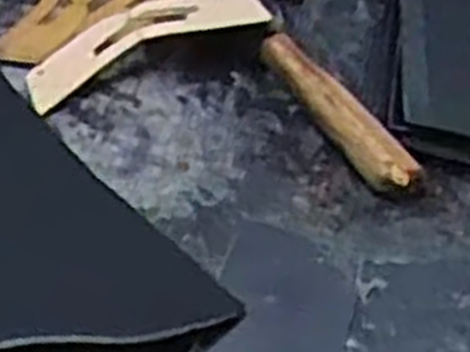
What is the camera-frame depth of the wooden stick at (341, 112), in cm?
57.5
